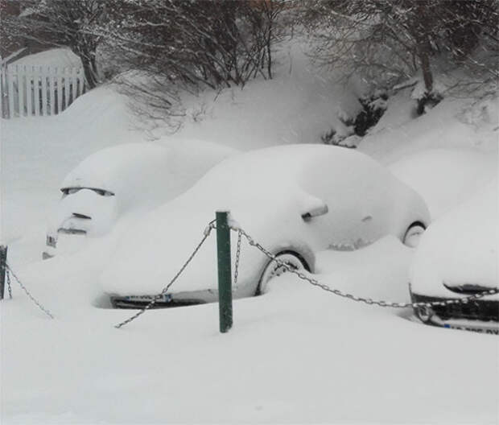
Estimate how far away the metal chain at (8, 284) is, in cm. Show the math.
Endpoints: (7, 266), (10, 299)
Physical span ≈ 30.2 cm
Span in pixels = sqrt((10 - 7)^2 + (299 - 266)^2) = 33 px
Focal length ≈ 680 px
Distance from the camera = focal length * physical span / span in pixels = 680 * 30.2 / 33 = 622.3 cm
